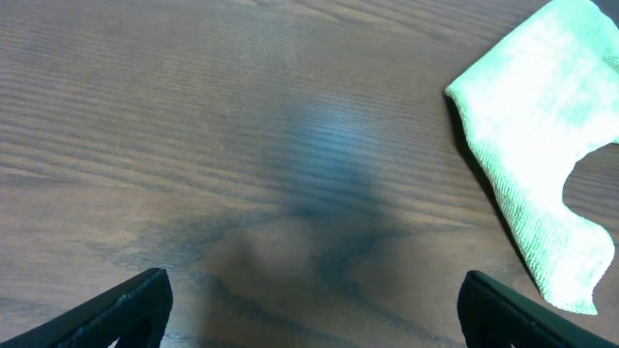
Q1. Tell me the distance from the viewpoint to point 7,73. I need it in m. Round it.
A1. about 0.20 meters

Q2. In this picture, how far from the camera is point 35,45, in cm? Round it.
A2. about 22 centimeters

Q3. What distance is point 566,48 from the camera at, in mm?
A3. about 301 millimeters

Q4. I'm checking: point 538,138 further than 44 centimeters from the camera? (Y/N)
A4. N

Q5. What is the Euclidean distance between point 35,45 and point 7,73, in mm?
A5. about 28 millimeters

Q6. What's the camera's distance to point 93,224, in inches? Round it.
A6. about 7 inches

